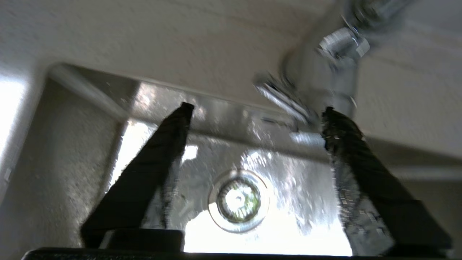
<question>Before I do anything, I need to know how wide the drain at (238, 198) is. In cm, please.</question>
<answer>11.6 centimeters</answer>
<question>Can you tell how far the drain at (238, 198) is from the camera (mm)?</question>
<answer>458 millimeters</answer>
